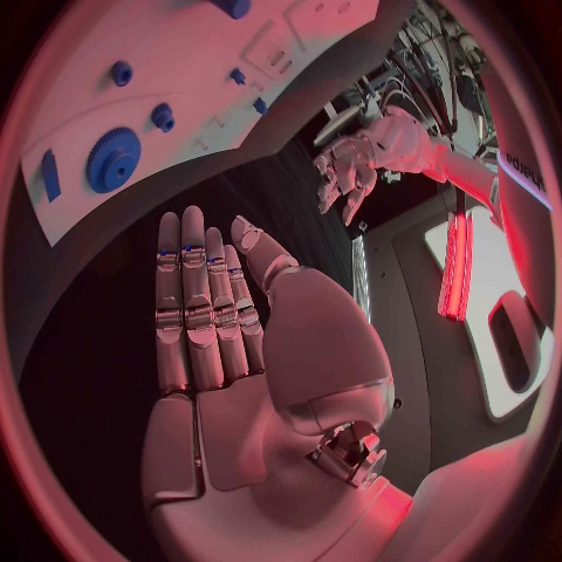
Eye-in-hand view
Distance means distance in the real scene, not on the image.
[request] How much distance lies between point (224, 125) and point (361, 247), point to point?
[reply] about 9.6 feet
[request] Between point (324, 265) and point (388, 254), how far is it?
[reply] about 4.9 feet
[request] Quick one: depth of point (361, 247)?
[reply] about 8.6 feet
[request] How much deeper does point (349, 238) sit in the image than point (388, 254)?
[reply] about 2.5 feet
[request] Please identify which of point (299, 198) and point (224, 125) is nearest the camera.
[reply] point (224, 125)
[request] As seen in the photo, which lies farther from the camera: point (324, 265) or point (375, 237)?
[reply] point (375, 237)
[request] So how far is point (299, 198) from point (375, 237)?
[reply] about 6.6 feet
